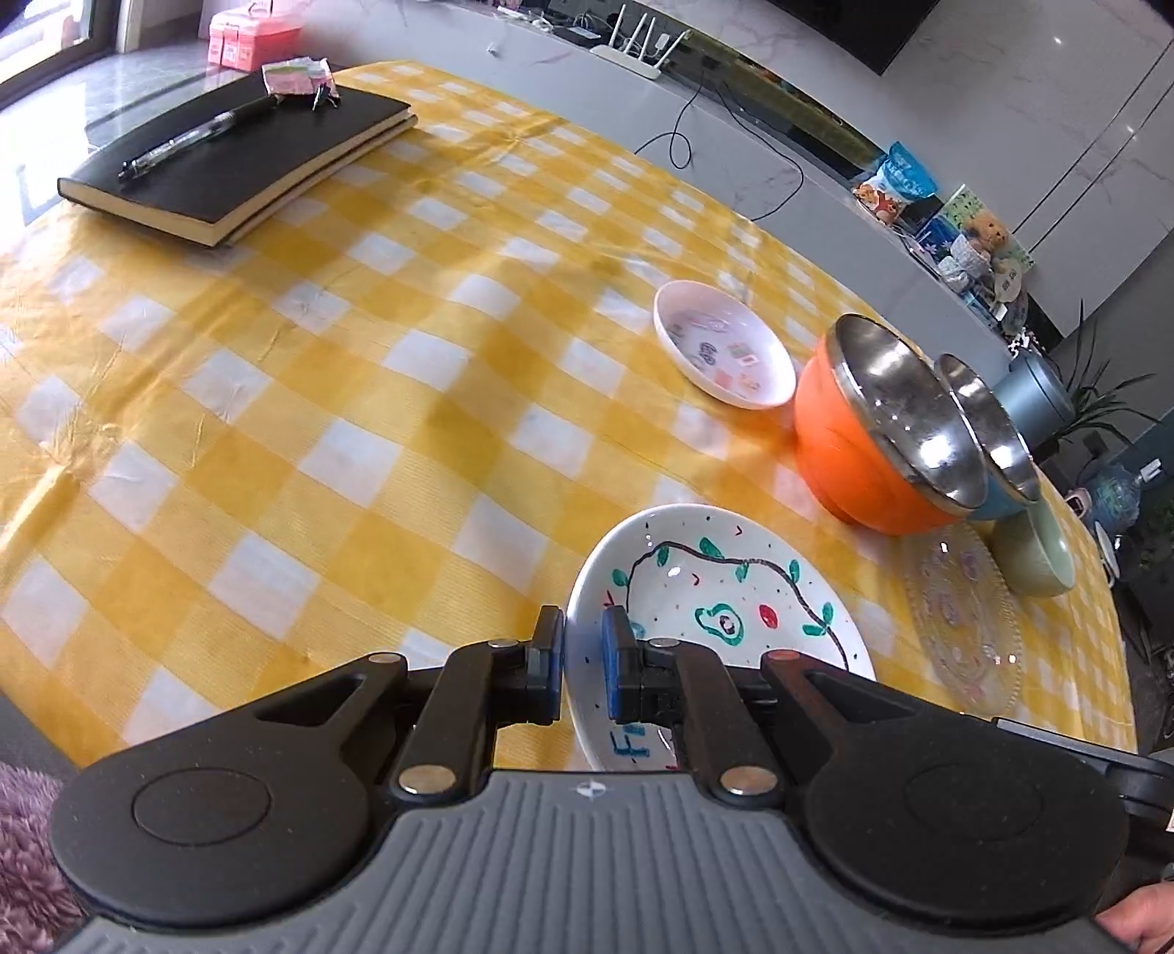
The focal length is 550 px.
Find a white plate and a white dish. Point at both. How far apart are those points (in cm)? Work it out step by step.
White plate: pixel (703, 574), depth ~ 20.4 cm
White dish: pixel (711, 336), depth ~ 30.7 cm
Gap in the image plane ~ 12.5 cm
Depth gap = 30.7 - 20.4 = 10.3 cm
Total distance = sqrt(gap in the image plane**2 + depth gap**2) = sqrt(12.5**2 + 10.3**2) = 16.2 cm
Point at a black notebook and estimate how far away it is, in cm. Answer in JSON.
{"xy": [218, 187], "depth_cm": 18.6}
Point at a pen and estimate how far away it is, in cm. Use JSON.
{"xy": [197, 133], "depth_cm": 19.1}
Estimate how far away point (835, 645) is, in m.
0.208
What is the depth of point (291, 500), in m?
0.160
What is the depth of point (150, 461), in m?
0.141
